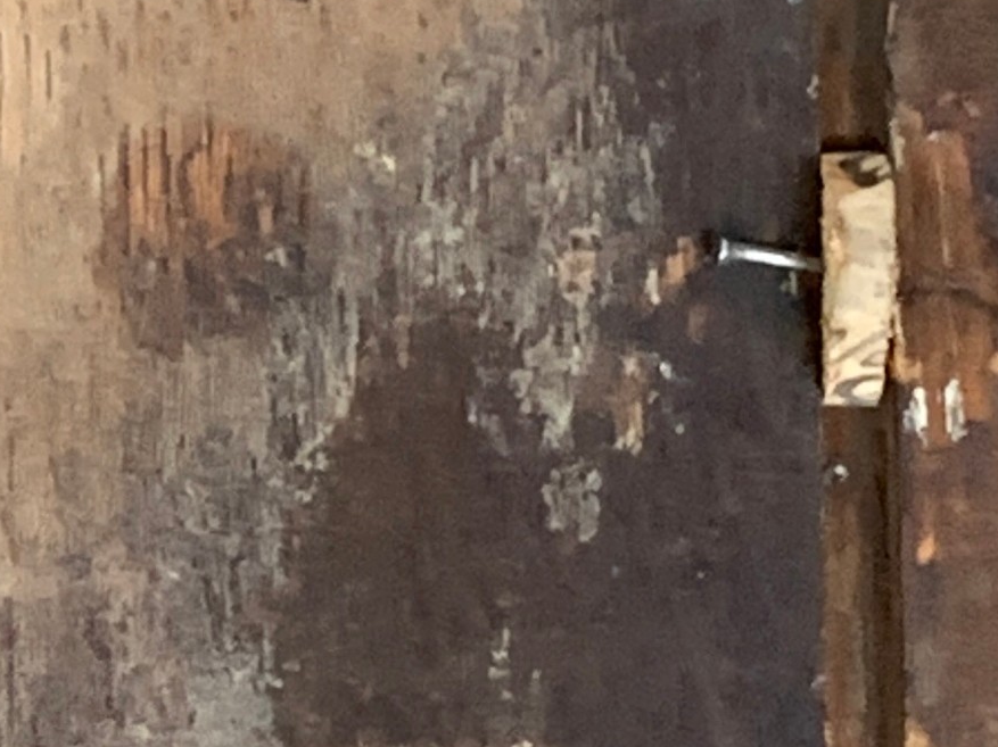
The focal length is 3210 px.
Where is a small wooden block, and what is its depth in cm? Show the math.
Pixel: (858, 277)
Endpoints: (855, 408), (858, 152)
Span in pixels = √((858 - 855)² + (408 - 152)²) = 256 px
Real span ≈ 3.2 cm
Distance = focal length · real span / span in pixels = 3210 · 3.2 / 256 = 40.1 cm
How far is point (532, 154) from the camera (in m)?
0.402
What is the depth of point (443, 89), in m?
0.402
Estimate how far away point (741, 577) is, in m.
0.403
